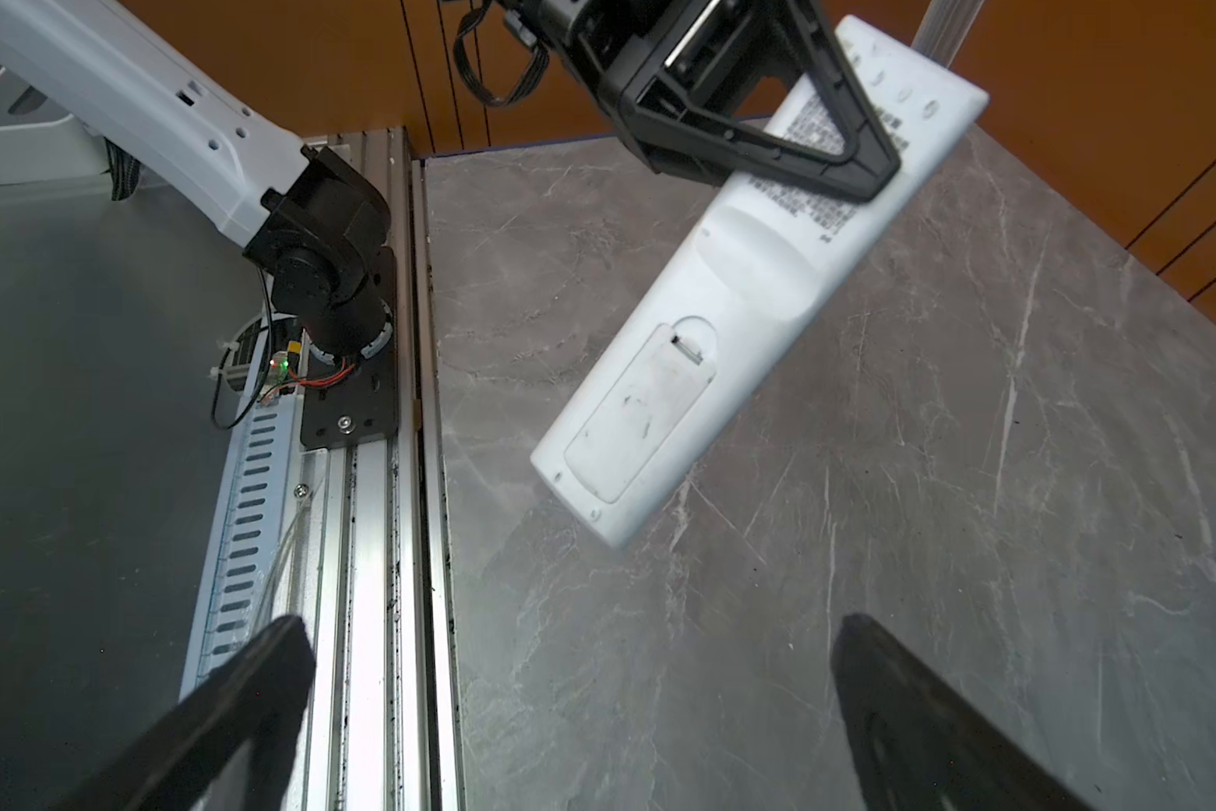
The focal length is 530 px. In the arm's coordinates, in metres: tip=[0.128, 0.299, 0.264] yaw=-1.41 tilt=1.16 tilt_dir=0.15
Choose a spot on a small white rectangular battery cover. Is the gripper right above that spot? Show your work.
Small white rectangular battery cover: pixel (639, 415)
Going straight down, the gripper lands at: (567, 752)
Offset right in the picture ≈ 0.022 m
Offset up in the picture ≈ 0.075 m
Picture right, in the arm's axes = (cos(yaw), sin(yaw)) = (cos(-1.41), sin(-1.41)) = (0.160, -0.987)
Picture up, in the arm's axes = (-sin(yaw), cos(yaw)) = (0.987, 0.160)
Move = offset right × picture right + offset up × picture up = 0.022 × (0.160, -0.987) + 0.075 × (0.987, 0.160) = (0.078, -0.010) m
Goal = tip + move = (0.128, 0.299) + (0.078, -0.010) = (0.206, 0.289) m
Length of the move = √(0.078² + (-0.010)²) = 0.079 m
Lined up (within 0.02 m)? 0.079 ≥ 0.02, so no
